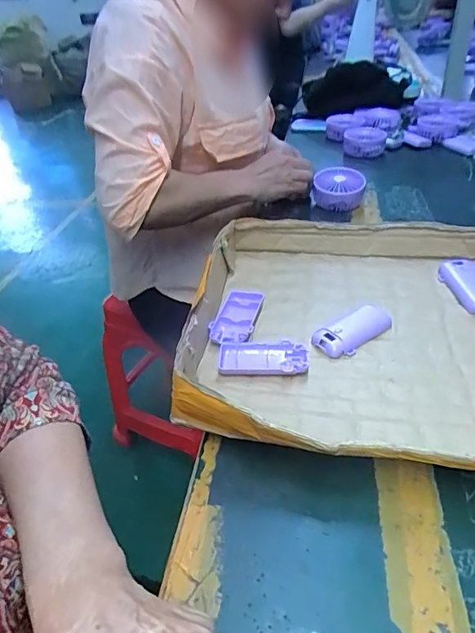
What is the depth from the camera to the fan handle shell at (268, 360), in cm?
49.4
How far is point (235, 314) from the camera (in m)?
0.54
